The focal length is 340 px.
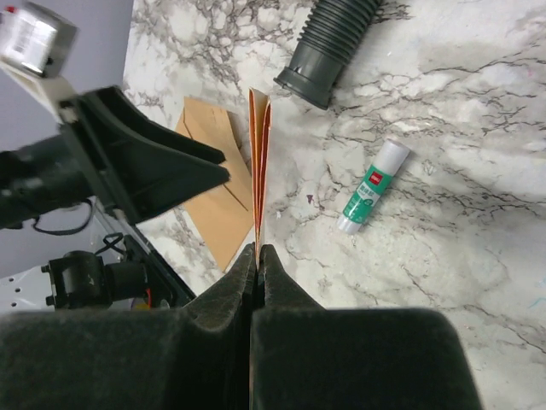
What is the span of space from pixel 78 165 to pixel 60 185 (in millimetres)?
23

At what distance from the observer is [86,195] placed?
0.883ft

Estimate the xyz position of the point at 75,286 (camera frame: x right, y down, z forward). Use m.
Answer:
(-0.282, 0.112, 0.467)

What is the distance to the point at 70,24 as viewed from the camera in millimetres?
239

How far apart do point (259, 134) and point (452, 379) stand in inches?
4.50

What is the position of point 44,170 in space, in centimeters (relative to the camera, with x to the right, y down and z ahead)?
(-17.6, -2.8, 25.2)

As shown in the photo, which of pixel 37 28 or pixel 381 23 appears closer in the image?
pixel 37 28

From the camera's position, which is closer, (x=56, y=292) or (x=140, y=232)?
(x=56, y=292)

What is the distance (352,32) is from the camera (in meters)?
0.263

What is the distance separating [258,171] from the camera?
0.135 m

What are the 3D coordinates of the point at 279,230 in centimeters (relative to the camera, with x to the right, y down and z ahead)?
(0.4, 2.4, 36.0)

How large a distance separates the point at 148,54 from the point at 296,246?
1.457 feet

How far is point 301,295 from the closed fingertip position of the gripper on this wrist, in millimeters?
62

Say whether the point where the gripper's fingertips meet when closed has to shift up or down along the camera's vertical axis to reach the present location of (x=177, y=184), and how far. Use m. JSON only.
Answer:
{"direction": "up", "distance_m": 0.038}

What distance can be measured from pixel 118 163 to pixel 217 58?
0.820 feet

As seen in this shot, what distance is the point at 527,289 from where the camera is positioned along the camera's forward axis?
20.8 cm

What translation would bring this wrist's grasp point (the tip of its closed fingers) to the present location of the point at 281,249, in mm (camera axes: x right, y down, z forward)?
(12, 26, 209)

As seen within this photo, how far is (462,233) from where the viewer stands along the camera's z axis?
23.4 cm

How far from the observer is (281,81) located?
0.281 meters

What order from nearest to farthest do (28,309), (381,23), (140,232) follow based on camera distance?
(381,23), (28,309), (140,232)

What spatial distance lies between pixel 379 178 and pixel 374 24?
132 mm

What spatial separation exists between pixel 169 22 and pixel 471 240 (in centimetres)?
51.7

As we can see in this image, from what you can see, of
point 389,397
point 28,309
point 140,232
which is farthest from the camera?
point 140,232

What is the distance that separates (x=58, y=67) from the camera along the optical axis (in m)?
0.241

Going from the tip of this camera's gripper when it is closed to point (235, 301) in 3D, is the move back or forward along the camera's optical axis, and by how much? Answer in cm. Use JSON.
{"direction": "back", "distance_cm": 6.6}

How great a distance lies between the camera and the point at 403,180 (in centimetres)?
26.3

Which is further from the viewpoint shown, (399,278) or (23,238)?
(23,238)
